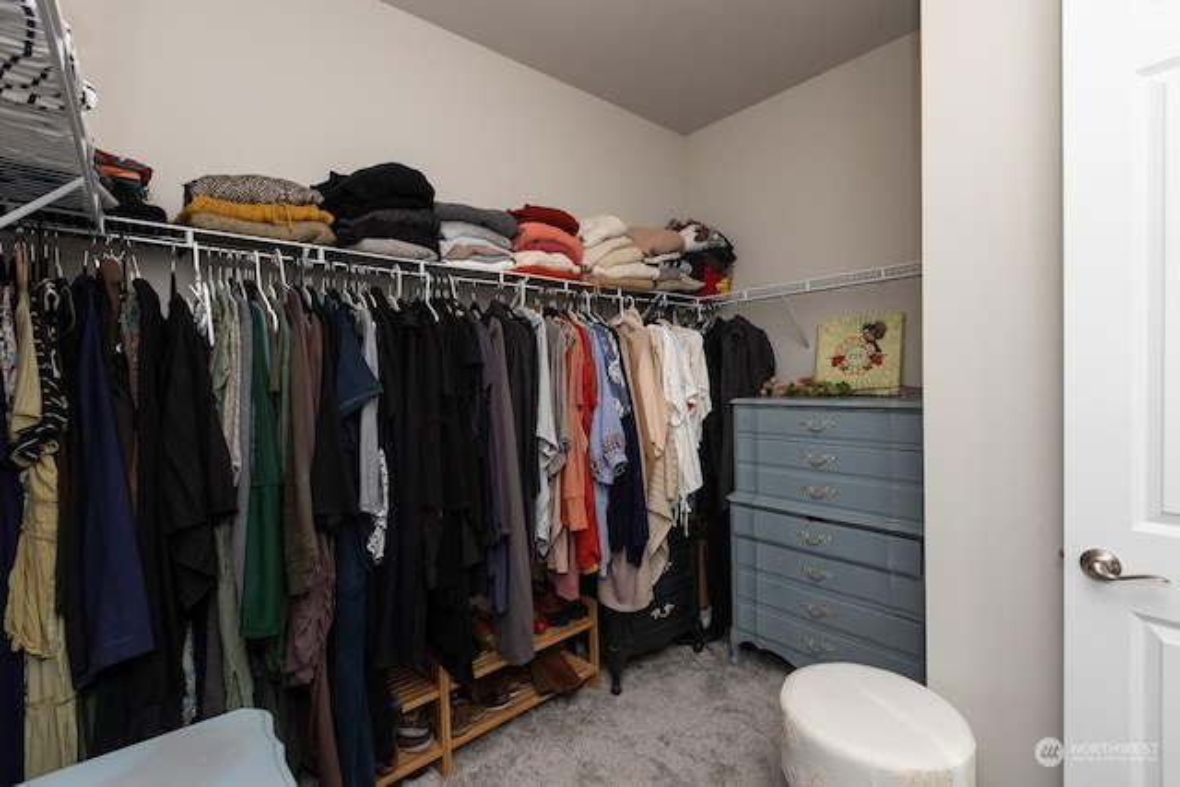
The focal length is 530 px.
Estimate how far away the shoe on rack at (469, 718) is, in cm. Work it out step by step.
Endpoints: (458, 694), (458, 737)
Actual span ≈ 15.8 cm
Span in pixels = 737 − 694 = 43 px
Depth = focal length × actual span ÷ span in pixels = 530 × 15.8 ÷ 43 = 194.7 cm
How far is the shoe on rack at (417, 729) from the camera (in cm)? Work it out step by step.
Endpoints: (414, 710), (414, 753)
Actual span ≈ 14.6 cm
Span in pixels = 753 − 710 = 43 px
Depth = focal length × actual span ÷ span in pixels = 530 × 14.6 ÷ 43 = 180.0 cm
